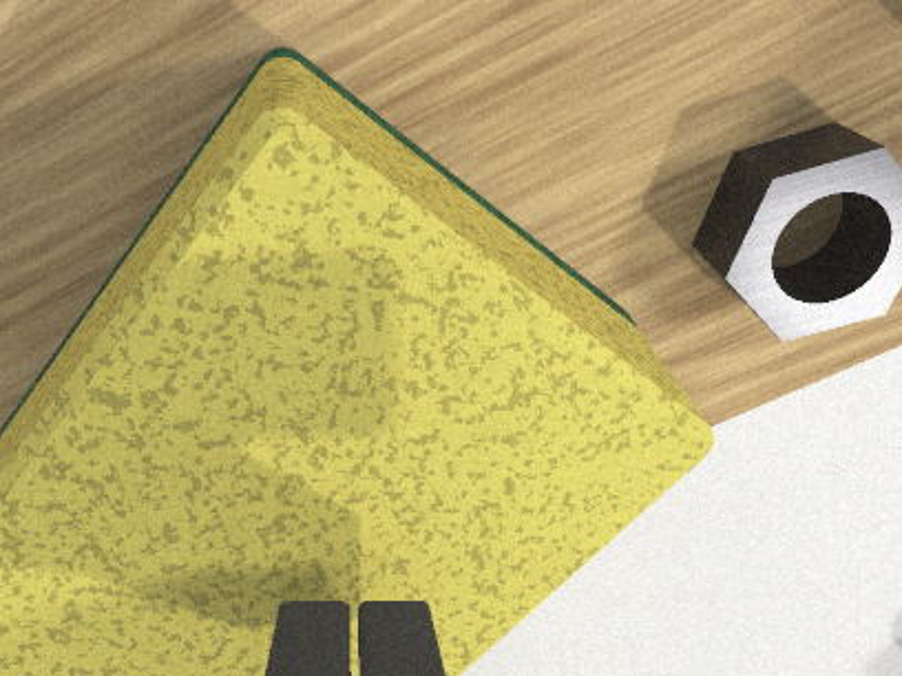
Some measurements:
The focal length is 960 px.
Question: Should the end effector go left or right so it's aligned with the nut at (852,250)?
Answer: right

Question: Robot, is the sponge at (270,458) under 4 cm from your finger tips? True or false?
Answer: true

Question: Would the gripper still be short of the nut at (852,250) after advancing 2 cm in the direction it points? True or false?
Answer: true

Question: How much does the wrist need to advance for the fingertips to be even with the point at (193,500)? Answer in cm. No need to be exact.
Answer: about 1 cm

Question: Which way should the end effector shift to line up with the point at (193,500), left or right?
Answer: left

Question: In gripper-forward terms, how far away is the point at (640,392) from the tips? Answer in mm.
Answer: about 13 mm

